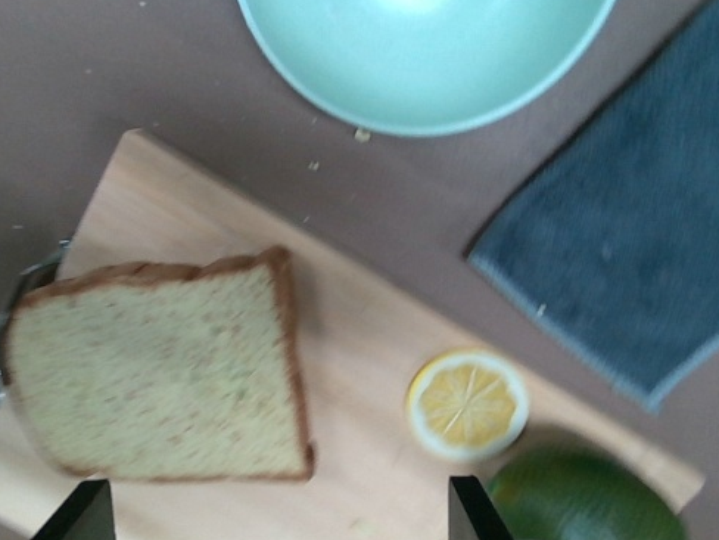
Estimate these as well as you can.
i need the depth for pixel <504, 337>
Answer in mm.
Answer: 285 millimeters
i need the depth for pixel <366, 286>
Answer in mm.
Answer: 270 millimeters
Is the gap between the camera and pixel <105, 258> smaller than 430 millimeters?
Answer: yes
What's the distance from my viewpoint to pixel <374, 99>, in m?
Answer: 0.220 meters
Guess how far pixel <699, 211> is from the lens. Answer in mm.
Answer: 264 millimeters
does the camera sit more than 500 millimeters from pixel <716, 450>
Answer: no
